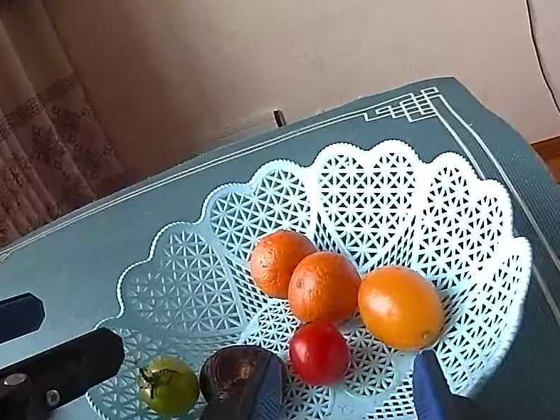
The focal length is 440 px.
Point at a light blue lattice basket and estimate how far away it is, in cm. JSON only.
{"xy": [380, 208], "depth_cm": 26.0}
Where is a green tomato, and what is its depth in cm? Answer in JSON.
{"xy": [166, 384], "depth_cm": 17.4}
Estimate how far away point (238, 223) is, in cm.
27.7
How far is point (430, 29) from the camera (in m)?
1.265
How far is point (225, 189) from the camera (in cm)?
27.3
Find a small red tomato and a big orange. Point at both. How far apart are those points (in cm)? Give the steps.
Small red tomato: at (317, 349), depth ≈ 19.2 cm
Big orange: at (400, 304), depth ≈ 19.1 cm
Offset in the image plane ≈ 4.2 cm
Depth offset = 19.2 - 19.1 = 0.1 cm
Straight-line distance = √(offset in the image plane² + depth offset²) = √(4.2² + 0.1²) = 4.2 cm
